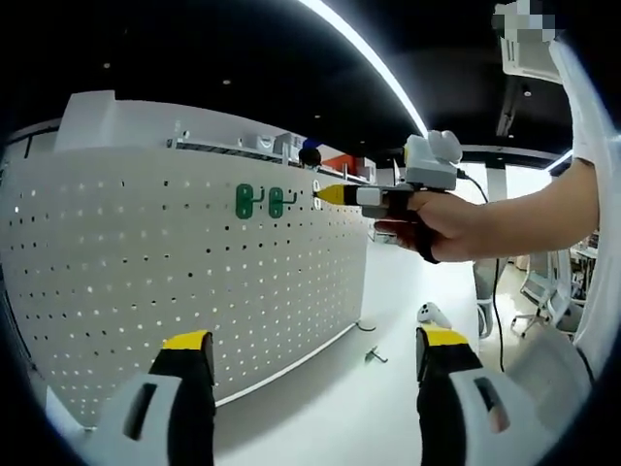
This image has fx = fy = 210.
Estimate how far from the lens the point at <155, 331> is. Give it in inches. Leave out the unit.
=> 6.6
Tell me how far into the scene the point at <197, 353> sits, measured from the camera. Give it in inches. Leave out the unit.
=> 2.9
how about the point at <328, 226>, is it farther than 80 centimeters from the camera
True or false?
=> False.
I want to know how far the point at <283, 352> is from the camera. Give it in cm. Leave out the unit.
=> 33.0
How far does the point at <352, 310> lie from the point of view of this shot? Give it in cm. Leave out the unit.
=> 50.6
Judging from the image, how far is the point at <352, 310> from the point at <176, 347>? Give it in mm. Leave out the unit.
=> 486
